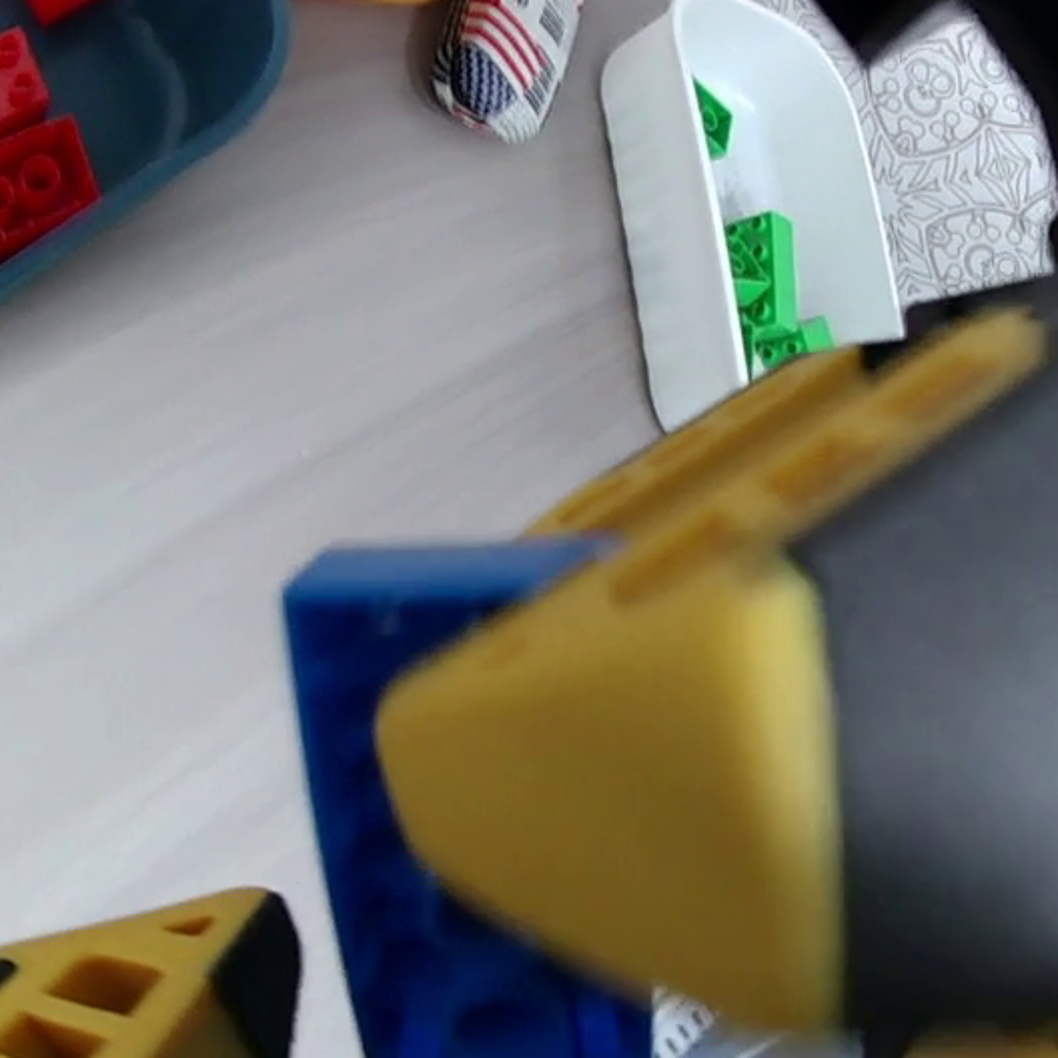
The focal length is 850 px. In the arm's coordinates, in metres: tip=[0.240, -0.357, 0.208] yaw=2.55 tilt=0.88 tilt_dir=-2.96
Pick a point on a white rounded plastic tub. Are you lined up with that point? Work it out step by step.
White rounded plastic tub: at (676, 253)
Where the gripper would land if lowered straight down: (141, 743)
Offset right in the picture ≈ 0.189 m
Offset up in the picture ≈ 0.192 m
Picture right, in the arm's axes = (cos(yaw), sin(yaw)) = (cos(2.55), sin(2.55)) = (-0.830, 0.558)
Picture up, in the arm's axes = (-sin(yaw), cos(yaw)) = (-0.558, -0.830)
Move = offset right × picture right + offset up × picture up = 0.189 × (-0.830, 0.558) + 0.192 × (-0.558, -0.830) = (-0.264, -0.054) m
Goal = tip + move = (0.240, -0.357) + (-0.264, -0.054) = (-0.024, -0.411) m
Distance to move = √((-0.264)² + (-0.054)²) = 0.269 m
Lined up (within 0.02 m)? 0.269 ≥ 0.02, so no
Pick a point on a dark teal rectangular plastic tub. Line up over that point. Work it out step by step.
Dark teal rectangular plastic tub: at (167, 103)
Where the gripper would land if lowered straight down: (141, 743)
Offset right in the picture ≈ -0.018 m, after correcting for the viewing angle (in raw pixels, the point is right of the landing spot)
Offset up in the picture ≈ 0.207 m
Picture right, in the arm's axes = (cos(yaw), sin(yaw)) = (cos(2.55), sin(2.55)) = (-0.830, 0.558)
Picture up, in the arm's axes = (-sin(yaw), cos(yaw)) = (-0.558, -0.830)
Move = offset right × picture right + offset up × picture up = -0.018 × (-0.830, 0.558) + 0.207 × (-0.558, -0.830) = (-0.101, -0.182) m
Goal = tip + move = (0.240, -0.357) + (-0.101, -0.182) = (0.139, -0.539) m
Distance to move = √((-0.101)² + (-0.182)²) = 0.208 m
Lined up to begin with (within 0.02 m)? 0.208 ≥ 0.02, so no
